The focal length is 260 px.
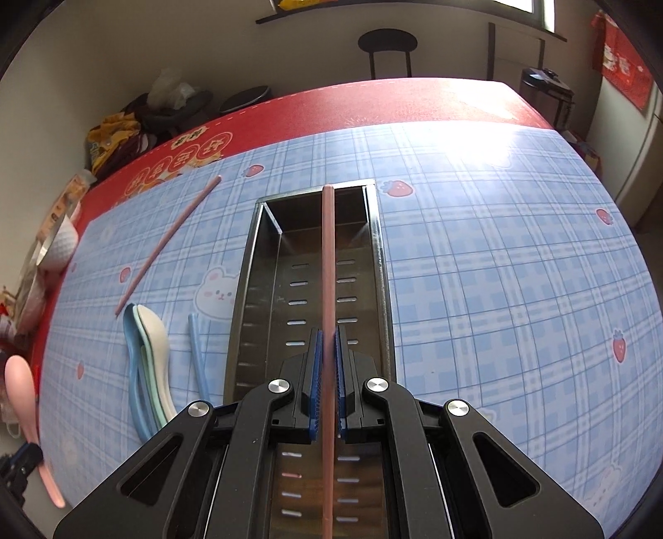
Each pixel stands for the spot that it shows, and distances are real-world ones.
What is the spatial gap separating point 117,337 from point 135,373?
3.38 inches

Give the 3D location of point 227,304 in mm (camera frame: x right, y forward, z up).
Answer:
(-84, 206, -24)

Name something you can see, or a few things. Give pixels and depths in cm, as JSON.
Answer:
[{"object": "steel utensil tray", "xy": [253, 290], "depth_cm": 16.9}, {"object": "pink chopstick", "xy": [328, 257], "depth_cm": 13.0}, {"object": "blue chopstick", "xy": [196, 348], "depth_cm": 18.5}]

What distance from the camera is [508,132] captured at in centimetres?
24.6

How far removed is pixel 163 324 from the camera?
21.0cm

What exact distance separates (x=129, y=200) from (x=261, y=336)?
1.430 ft

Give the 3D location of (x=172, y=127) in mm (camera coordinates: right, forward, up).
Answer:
(-641, 790, 614)

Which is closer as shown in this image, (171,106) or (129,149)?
(129,149)

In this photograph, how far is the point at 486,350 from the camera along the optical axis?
5.63 inches

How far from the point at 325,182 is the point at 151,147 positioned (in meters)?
0.888

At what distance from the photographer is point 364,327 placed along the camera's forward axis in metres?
0.171

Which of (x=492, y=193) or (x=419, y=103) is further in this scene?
(x=419, y=103)

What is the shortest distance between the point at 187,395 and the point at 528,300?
11.03 inches

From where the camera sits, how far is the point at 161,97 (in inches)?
27.93

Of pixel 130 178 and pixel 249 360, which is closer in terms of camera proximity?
pixel 249 360

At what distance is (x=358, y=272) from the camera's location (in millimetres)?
193

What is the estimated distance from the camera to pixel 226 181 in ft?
0.980

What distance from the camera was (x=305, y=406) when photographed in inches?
2.85
